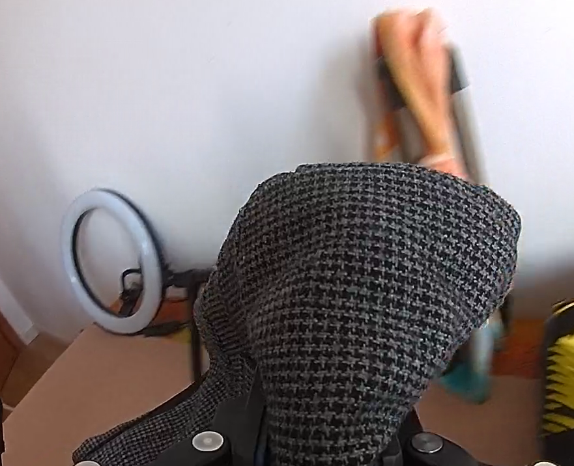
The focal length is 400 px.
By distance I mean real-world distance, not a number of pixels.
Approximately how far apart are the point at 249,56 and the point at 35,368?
1613 millimetres

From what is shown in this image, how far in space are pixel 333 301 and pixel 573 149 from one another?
0.987ft

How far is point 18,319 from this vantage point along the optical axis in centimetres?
149.6

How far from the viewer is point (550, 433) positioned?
203 mm

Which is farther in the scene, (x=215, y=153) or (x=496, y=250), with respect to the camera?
(x=215, y=153)

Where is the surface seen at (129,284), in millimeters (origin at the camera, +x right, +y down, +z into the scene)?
(-287, 90, 687)

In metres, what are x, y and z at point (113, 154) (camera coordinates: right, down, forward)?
(-0.244, -0.112, 0.522)

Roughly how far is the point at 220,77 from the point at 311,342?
357 millimetres

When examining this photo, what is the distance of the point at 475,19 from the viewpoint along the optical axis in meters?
0.249

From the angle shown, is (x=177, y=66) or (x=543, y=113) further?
(x=177, y=66)

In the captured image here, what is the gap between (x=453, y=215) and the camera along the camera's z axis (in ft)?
0.306

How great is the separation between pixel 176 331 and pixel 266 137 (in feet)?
1.114

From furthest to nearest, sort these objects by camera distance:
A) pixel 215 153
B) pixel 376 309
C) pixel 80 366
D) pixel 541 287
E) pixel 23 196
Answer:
pixel 23 196 > pixel 80 366 > pixel 215 153 > pixel 541 287 > pixel 376 309

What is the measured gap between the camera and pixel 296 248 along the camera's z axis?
9.6 centimetres

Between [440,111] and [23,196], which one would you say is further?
[23,196]

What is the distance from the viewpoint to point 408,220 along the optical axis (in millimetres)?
91

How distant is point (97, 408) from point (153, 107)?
1.377ft

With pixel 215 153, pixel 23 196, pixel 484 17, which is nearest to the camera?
pixel 484 17

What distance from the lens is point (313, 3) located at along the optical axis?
29.8 centimetres

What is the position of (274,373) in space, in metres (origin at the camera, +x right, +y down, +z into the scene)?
(-0.003, 0.031, 0.085)

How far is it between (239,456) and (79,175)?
0.625 meters

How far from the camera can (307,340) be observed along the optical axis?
82 mm

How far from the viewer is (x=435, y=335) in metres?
0.081
